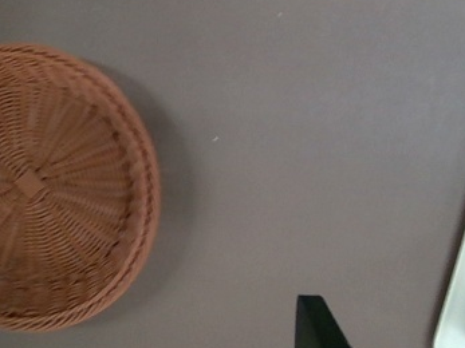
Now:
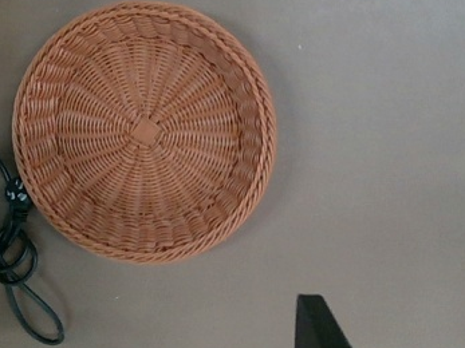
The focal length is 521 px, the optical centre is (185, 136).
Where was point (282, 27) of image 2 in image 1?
[202, 113]
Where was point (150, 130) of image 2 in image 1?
[34, 184]
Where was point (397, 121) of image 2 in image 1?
[301, 246]
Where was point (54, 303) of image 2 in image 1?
out of view
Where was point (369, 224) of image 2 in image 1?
out of view
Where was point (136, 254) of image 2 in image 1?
out of view
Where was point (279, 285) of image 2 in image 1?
out of view
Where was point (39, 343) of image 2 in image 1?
out of view
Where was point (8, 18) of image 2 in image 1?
out of view
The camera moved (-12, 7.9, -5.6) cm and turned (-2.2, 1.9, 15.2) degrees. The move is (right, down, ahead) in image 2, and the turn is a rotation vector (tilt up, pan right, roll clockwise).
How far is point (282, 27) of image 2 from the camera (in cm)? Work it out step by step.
In image 1: (202, 113)
Lens distortion: small
Corrected for the turn = (202, 113) rotated by (2.2, -1.9, -15.2) degrees = (176, 92)
Shift in x = 176 − 282 = -106 px
Pixels from centre = 176 − 185 = -9 px
Depth = (focal length × move right − pixels from centre × move ahead) ÷ shift = (521 × (-12) − (-9) × (-5.6)) ÷ (-106) = (-6252 − 50.4) ÷ (-106) = -6302.4 ÷ (-106) = 59.5 cm
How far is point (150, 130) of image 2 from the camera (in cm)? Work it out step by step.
In image 1: (34, 184)
Lens distortion: small
Corrected for the turn = (34, 184) rotated by (2.2, -1.9, -15.2) degrees = (31, 205)
Shift in x = 31 − 150 = -119 px
Pixels from centre = 31 − 185 = -154 px
Depth = (focal length × move right − pixels from centre × move ahead) ÷ shift = (521 × (-12) − (-154) × (-5.6)) ÷ (-119) = (-6252 − 862.4) ÷ (-119) = -7114.4 ÷ (-119) = 59.8 cm
